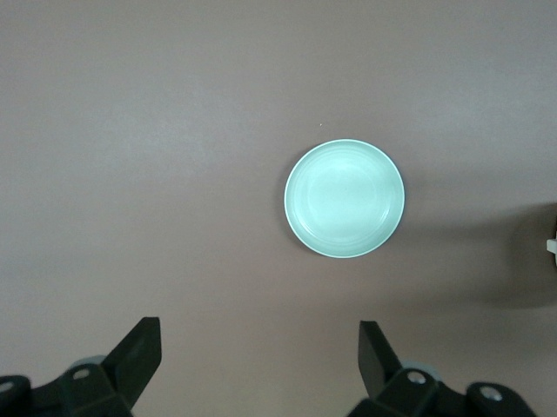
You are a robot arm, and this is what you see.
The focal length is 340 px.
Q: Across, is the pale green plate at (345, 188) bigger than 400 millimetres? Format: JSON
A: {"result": false}
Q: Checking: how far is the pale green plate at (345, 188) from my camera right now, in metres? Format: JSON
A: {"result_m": 0.537}
